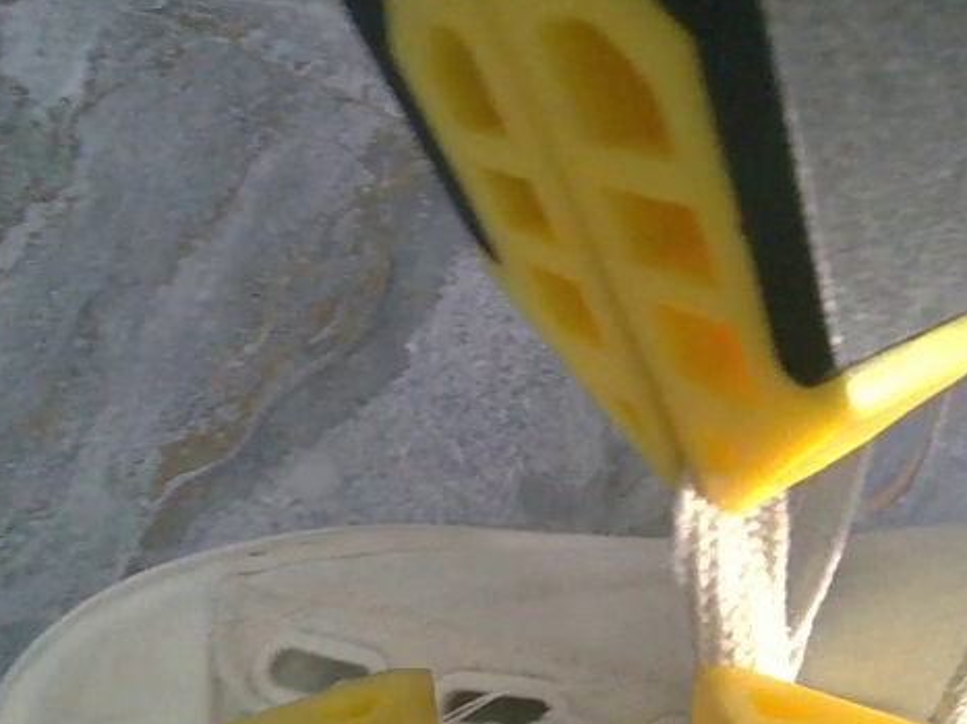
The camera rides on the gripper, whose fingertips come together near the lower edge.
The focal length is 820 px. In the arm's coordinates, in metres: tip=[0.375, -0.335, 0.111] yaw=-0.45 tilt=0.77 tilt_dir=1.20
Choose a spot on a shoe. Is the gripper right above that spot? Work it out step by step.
Shoe: at (150, 638)
Spot straight below the gripper: (577, 708)
Offset right in the image ≈ -0.073 m
Offset up in the image ≈ 0.010 m
Image right, in the arm's axes = (cos(yaw), sin(yaw)) = (cos(-0.45), sin(-0.45)) = (0.900, -0.435)
Image up, in the arm's axes = (-sin(yaw), cos(yaw)) = (0.435, 0.900)
Move = offset right * image right + offset up * image up = -0.073 * (0.900, -0.435) + 0.010 * (0.435, 0.900) = (-0.061, 0.041) m
Goal = tip + move = (0.375, -0.335) + (-0.061, 0.041) = (0.314, -0.294) m
Length of the move = sqrt((-0.061)^2 + 0.041^2) = 0.073 m
Lined up (within 0.02 m)? 0.073 >= 0.02, so no
